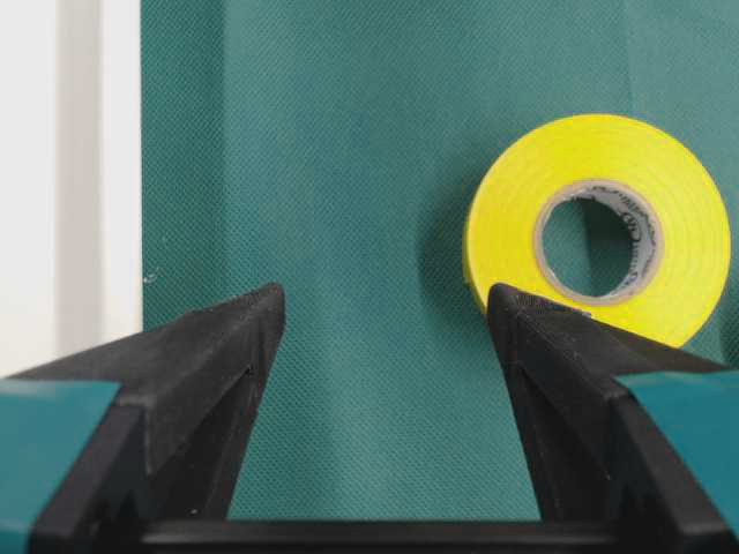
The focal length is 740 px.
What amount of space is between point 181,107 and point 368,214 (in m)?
0.07

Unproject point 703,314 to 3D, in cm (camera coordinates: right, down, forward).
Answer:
(9.6, 1.2, 20.4)

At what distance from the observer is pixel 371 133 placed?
23.3 centimetres

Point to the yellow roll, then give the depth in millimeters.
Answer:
(599, 221), 227 millimeters

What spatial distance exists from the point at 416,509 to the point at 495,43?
14.7 centimetres

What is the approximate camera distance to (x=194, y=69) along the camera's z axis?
0.24 meters

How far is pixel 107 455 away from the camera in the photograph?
0.305 feet

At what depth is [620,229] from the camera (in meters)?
0.23

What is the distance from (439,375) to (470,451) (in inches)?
0.97

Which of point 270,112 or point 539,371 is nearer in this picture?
point 539,371

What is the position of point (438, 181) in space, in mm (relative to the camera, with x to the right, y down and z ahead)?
(25, -28, 230)

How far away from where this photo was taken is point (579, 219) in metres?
0.23

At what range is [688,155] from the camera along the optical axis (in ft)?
0.69

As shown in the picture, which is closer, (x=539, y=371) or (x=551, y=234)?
(x=539, y=371)

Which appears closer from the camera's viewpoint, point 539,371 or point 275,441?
point 539,371

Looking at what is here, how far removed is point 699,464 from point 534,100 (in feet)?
0.54

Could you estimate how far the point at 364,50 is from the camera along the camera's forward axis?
0.23 metres

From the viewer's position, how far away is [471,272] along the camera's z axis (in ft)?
0.69
